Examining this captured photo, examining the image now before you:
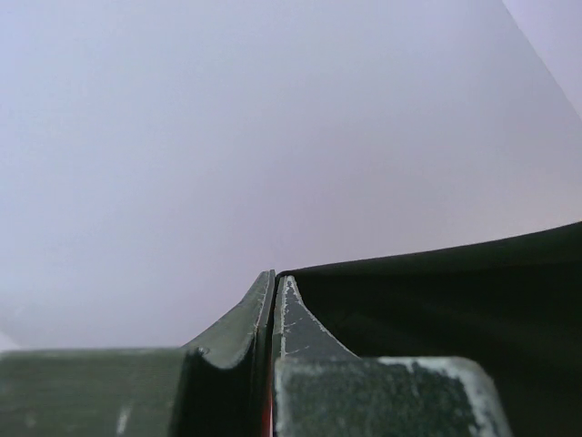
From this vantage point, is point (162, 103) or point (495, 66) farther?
point (495, 66)

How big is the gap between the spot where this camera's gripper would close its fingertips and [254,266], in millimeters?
526

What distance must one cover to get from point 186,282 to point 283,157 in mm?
286

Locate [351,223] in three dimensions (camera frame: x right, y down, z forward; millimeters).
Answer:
(108, 4, 706)

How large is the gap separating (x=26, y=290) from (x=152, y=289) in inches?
7.32

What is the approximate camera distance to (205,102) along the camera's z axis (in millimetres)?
603

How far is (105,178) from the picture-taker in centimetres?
57.1

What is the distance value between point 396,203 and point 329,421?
742 millimetres

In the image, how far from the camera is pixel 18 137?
533 millimetres

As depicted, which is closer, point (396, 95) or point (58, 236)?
point (58, 236)

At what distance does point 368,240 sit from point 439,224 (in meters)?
0.18

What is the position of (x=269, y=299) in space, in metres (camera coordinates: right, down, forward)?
(-0.008, 0.024, 0.110)

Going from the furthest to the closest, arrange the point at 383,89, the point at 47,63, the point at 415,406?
the point at 383,89, the point at 47,63, the point at 415,406

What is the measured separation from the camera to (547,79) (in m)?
0.84

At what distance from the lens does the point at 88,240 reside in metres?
0.57

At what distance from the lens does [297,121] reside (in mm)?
660

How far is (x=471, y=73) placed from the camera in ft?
2.53

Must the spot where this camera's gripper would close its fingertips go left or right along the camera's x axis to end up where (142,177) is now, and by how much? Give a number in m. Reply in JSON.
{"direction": "left", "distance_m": 0.250}

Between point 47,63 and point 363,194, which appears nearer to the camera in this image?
point 47,63

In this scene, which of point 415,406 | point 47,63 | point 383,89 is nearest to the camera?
point 415,406

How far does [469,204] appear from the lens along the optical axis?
804 mm

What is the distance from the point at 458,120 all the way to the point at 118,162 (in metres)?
0.69

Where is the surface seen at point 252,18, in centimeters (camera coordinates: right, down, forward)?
(-7.9, -35.7, 61.9)

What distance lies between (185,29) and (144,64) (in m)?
0.09

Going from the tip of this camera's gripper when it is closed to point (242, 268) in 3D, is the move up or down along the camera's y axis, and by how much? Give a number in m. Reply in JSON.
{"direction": "down", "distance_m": 0.062}

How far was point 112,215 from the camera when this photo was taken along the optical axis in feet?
1.91

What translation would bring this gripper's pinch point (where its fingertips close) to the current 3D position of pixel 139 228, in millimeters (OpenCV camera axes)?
(-258, -13, 450)
